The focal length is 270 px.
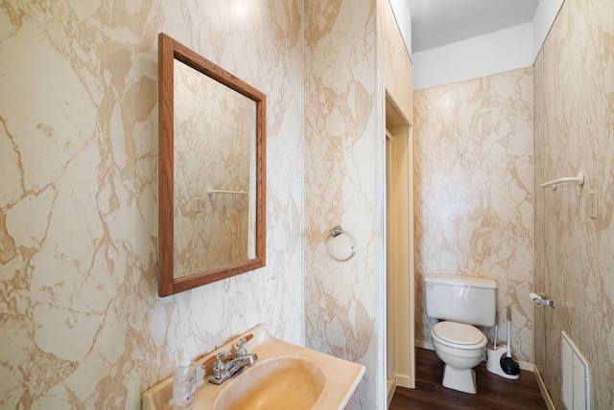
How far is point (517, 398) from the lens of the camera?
1.97 m

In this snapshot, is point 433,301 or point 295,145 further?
point 433,301

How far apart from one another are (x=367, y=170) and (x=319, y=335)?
0.93m

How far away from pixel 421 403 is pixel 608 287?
145cm

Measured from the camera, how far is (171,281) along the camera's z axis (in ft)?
2.52

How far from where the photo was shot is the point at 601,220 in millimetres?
1171

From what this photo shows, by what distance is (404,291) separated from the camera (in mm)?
2172

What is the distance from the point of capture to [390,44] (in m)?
1.63

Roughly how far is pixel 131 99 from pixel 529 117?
289 cm

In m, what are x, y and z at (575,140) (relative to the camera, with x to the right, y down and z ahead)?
(1.44, -0.35, 1.44)

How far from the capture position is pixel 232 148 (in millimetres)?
1074

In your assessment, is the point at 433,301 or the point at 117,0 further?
the point at 433,301

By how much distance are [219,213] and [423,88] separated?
8.27ft

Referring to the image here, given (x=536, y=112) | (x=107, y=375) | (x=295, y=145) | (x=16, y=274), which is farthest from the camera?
(x=536, y=112)

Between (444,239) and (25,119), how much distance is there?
2.82 meters

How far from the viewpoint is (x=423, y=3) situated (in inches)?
80.4

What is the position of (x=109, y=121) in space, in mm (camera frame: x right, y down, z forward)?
(-491, -209, 668)

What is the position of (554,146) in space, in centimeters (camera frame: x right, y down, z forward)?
(164, -39, 178)

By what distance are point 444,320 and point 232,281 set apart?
87.4 inches

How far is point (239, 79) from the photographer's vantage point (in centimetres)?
106

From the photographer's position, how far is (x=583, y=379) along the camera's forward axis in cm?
126

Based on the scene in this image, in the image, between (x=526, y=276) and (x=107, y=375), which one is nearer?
(x=107, y=375)

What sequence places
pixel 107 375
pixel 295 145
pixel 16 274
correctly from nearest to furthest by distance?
pixel 16 274
pixel 107 375
pixel 295 145
